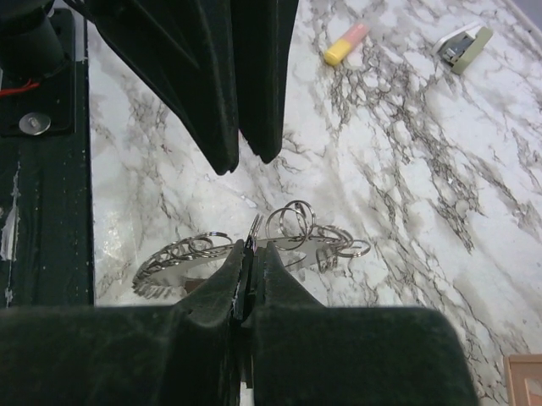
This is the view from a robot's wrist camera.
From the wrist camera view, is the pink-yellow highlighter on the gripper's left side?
no
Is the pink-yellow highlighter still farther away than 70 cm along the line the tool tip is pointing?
no
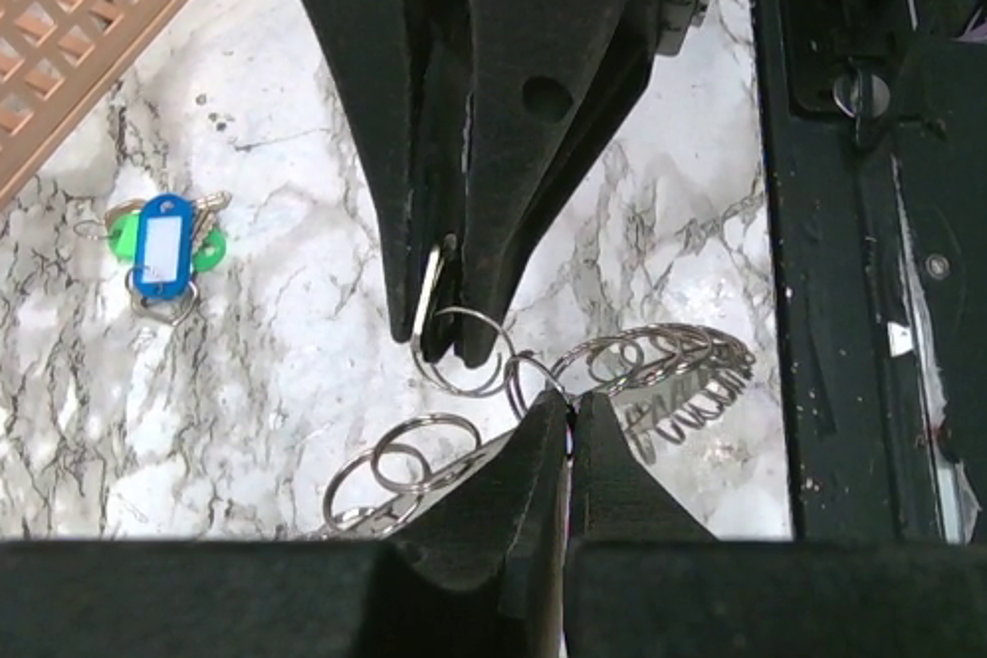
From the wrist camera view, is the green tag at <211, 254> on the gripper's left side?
yes
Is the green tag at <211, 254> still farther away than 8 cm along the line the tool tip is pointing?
yes
